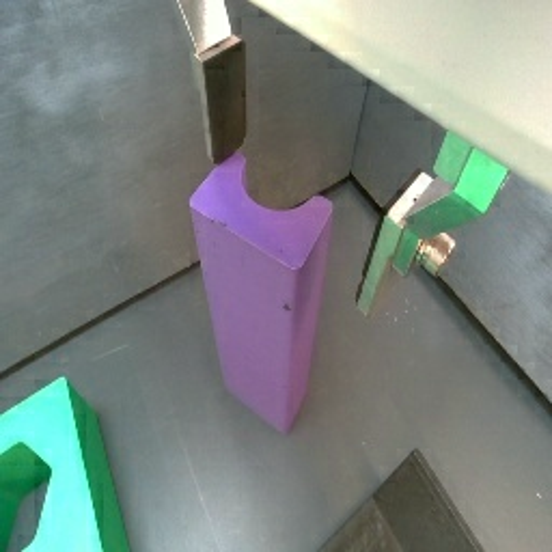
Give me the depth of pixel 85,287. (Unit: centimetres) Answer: I'd estimate 29.0 cm.
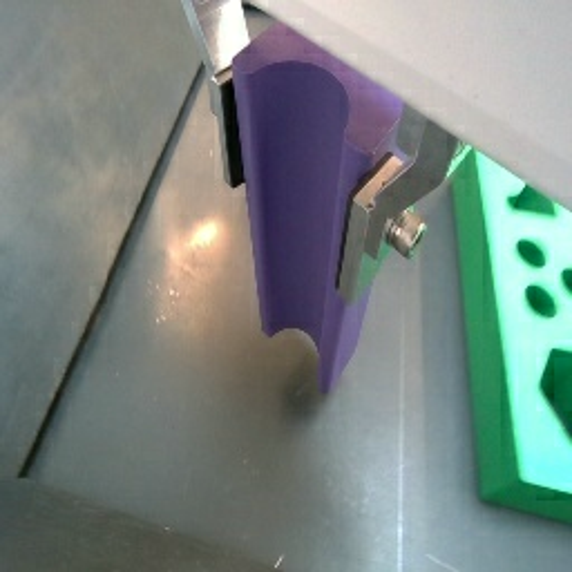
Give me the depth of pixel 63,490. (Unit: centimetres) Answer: I'd estimate 23.3 cm.
